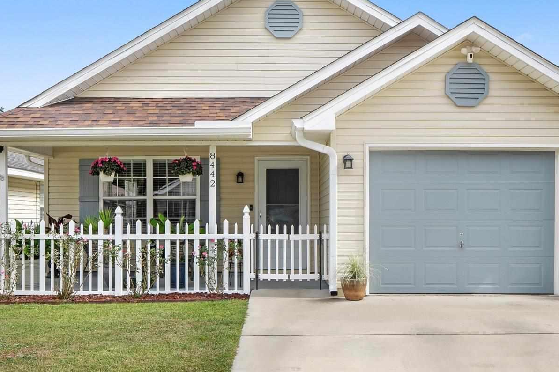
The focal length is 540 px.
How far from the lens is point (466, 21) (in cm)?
789

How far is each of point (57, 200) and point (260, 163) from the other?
14.1 feet

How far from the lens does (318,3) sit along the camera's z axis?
1102 cm

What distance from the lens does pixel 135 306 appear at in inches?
303

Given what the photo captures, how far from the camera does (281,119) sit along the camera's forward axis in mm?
9366

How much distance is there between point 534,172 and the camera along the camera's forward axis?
8.30 meters

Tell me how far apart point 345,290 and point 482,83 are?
3791 millimetres

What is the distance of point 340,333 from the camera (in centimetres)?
598

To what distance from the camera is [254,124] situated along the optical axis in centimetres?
931

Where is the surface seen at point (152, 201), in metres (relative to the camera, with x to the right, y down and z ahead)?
(-2.50, 0.31, 10.56)

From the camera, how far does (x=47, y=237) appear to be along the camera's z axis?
841cm

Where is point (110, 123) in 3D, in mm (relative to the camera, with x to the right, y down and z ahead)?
(-2849, -1054, 9130)

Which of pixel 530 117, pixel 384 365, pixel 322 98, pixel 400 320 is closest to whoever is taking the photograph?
pixel 384 365

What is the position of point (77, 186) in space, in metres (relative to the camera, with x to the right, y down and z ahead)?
(-4.20, 0.02, 11.22)

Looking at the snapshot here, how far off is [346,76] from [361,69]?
14.4 inches

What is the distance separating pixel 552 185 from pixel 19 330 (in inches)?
304

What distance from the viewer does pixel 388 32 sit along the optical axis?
928 centimetres

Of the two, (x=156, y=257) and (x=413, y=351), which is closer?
(x=413, y=351)

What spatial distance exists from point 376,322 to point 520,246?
10.5 feet

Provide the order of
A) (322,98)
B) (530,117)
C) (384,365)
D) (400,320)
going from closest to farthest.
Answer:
(384,365) < (400,320) < (530,117) < (322,98)

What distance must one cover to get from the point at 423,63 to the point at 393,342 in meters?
4.44

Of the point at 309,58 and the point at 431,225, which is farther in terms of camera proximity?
the point at 309,58

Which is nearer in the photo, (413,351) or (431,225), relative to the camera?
(413,351)
